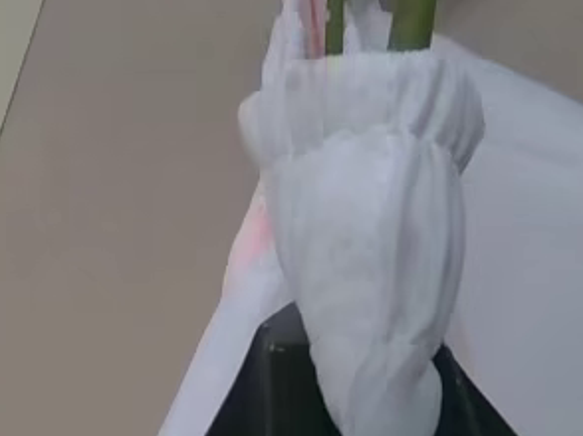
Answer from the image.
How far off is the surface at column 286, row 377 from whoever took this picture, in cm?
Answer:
6.8
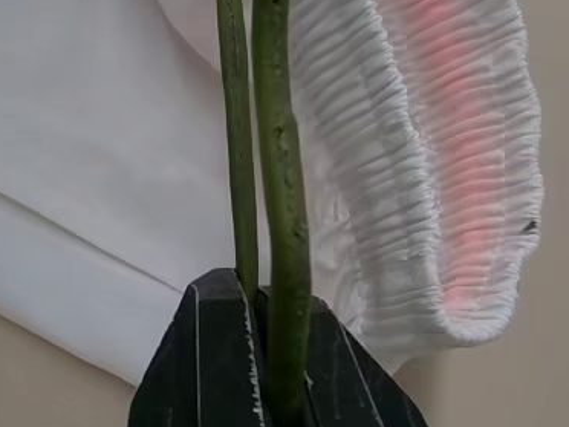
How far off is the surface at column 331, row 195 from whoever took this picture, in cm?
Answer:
12.2
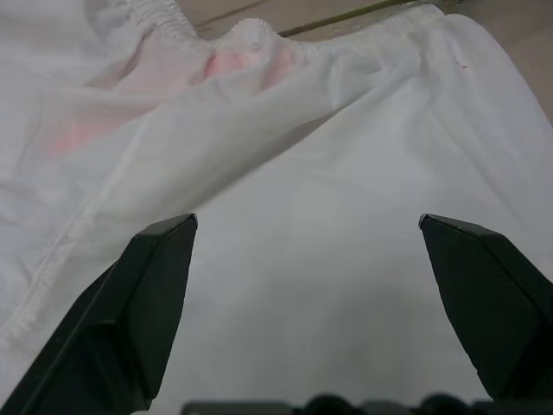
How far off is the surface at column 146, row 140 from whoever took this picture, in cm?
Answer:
16.5
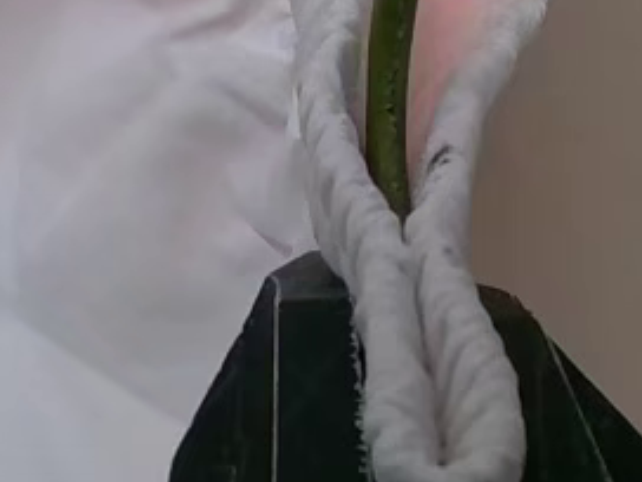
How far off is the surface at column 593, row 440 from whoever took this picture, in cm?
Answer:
6.4
